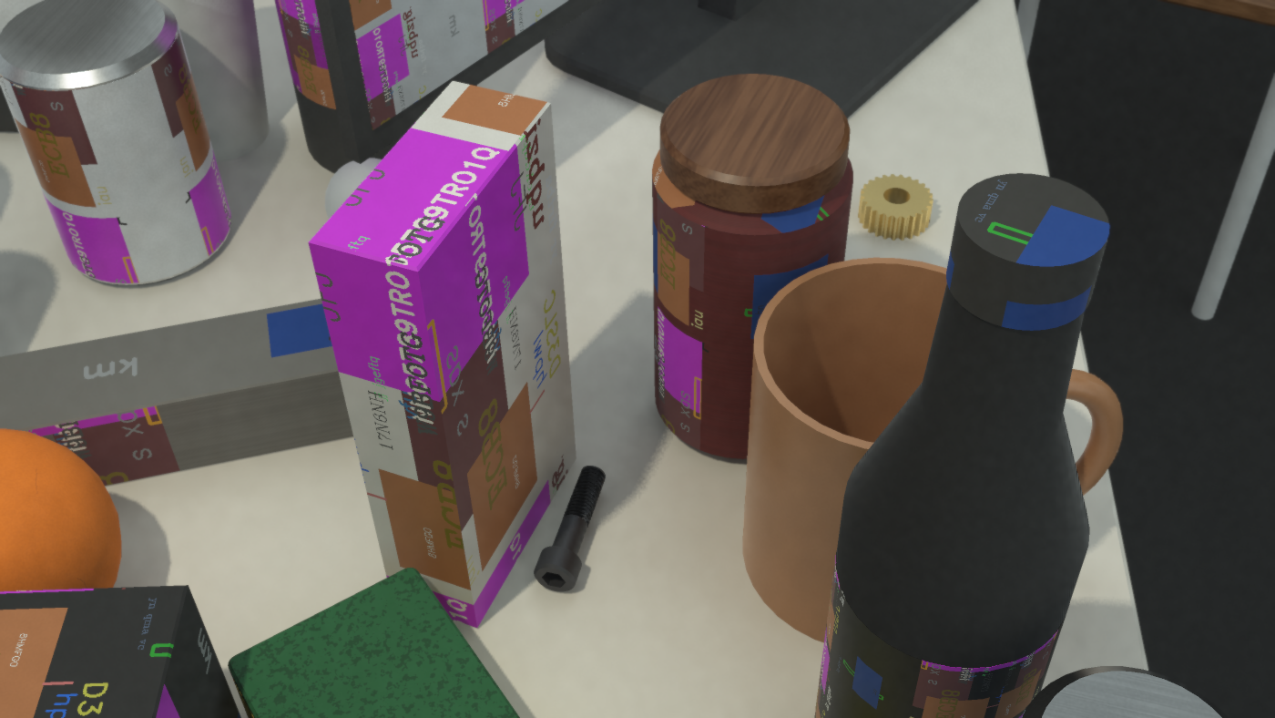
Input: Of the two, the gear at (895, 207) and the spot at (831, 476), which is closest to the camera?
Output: The spot at (831, 476)
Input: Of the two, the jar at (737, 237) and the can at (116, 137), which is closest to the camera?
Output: The jar
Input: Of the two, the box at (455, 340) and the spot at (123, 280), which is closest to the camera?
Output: The box at (455, 340)
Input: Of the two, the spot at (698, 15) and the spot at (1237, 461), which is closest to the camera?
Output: The spot at (698, 15)
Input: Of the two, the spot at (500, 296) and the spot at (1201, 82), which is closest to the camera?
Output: The spot at (500, 296)
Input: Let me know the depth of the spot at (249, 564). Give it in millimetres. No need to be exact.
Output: 513 millimeters
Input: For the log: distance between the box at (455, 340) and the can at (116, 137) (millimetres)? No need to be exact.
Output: 239 millimeters
